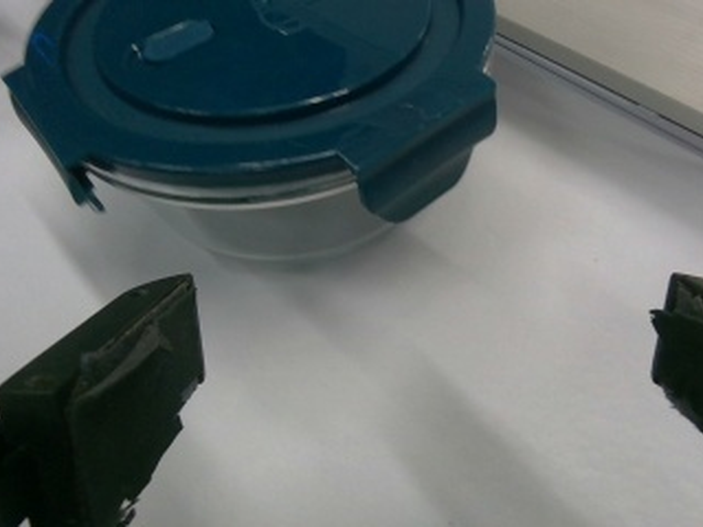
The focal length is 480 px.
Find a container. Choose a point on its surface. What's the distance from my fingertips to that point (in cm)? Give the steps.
Where the fingertips would meet: at (423, 300), depth: about 11.2 cm
Container: at (288, 115), depth: about 12.5 cm
Ahead = object depth - fingertip depth = 12.5 - 11.2 = 1.3 cm
Right of the fingertips: about -3.4 cm
Down from the fingertips: about -4.8 cm
Straight-line distance = sqrt(ahead^2 + right^2 + down^2) = sqrt(1.3^2 + (-3.4)^2 + (-4.8)^2) = 6.0 cm
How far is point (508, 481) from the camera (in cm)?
14.0
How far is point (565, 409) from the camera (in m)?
0.15
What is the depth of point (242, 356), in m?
0.16
